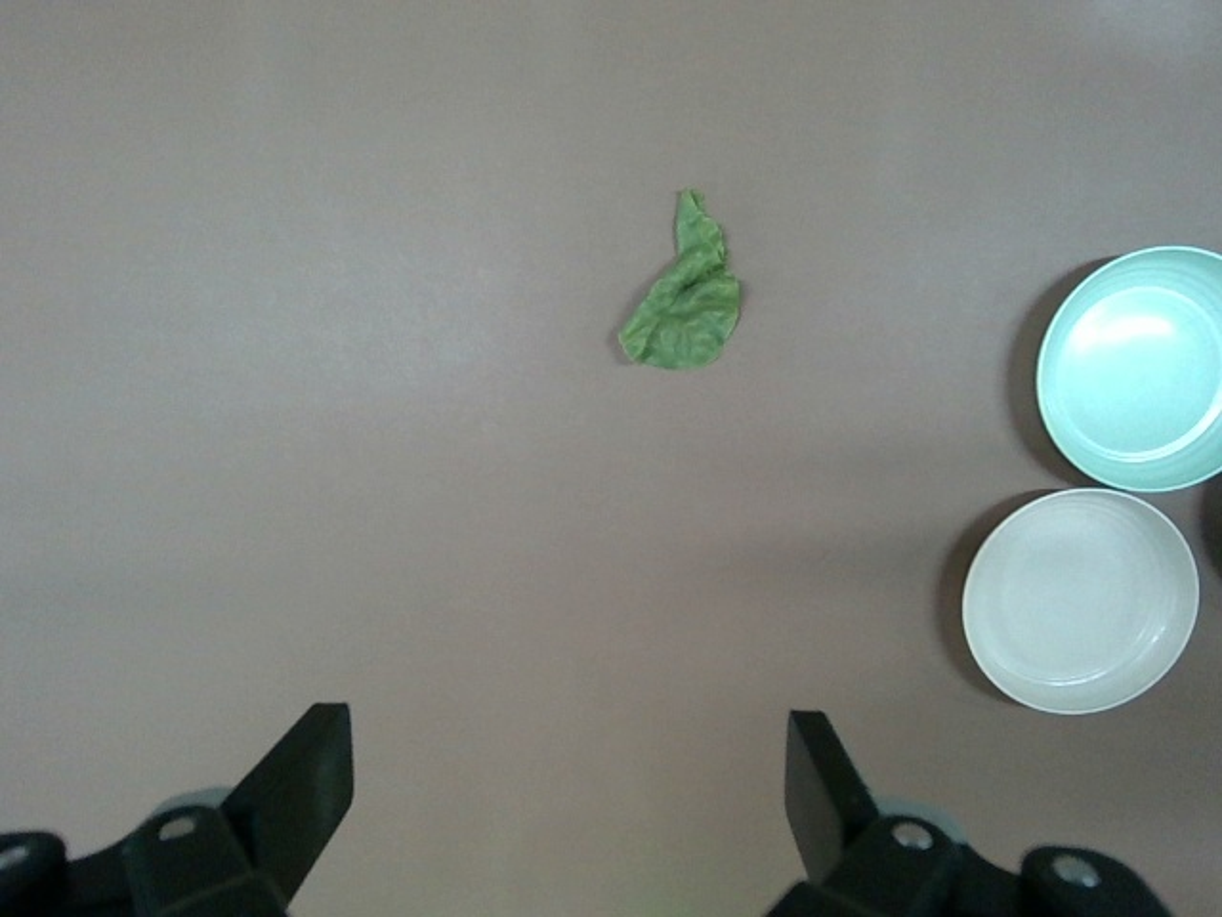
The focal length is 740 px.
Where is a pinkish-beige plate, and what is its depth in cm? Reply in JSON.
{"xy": [1081, 602], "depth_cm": 63.9}
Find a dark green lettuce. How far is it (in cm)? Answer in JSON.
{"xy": [686, 318], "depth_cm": 61.2}
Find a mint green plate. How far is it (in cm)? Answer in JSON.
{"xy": [1140, 369], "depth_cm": 61.4}
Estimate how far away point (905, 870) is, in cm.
9.8
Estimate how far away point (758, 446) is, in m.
0.633
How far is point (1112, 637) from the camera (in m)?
0.641
